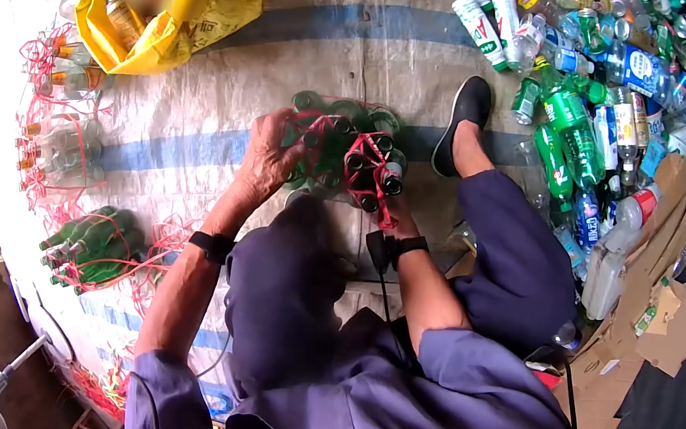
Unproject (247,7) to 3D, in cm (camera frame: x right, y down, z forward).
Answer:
(-20.6, -46.2, 52.9)

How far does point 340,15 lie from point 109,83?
2.276 feet

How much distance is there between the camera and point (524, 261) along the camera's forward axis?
0.344 metres

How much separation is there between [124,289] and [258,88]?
792 millimetres

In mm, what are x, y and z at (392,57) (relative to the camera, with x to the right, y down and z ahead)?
(119, -361, 623)

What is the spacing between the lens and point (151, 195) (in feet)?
2.345

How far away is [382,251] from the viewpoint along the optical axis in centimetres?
49.1

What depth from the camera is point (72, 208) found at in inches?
28.02

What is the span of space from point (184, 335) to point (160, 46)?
488 mm

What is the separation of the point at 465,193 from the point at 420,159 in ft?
0.587

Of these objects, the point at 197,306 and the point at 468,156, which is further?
the point at 468,156

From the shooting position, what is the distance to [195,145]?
0.677 m

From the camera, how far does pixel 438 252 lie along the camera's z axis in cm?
77.6

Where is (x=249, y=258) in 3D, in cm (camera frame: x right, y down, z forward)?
(-8.8, 4.3, 27.3)

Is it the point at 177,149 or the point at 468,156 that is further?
the point at 177,149

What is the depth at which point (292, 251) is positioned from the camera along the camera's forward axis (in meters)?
0.277

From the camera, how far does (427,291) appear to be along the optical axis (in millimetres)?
414

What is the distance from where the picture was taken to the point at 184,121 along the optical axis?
665 mm

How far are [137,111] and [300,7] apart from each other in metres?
0.515

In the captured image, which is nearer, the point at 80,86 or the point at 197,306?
the point at 197,306

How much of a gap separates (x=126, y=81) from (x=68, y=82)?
0.195 m
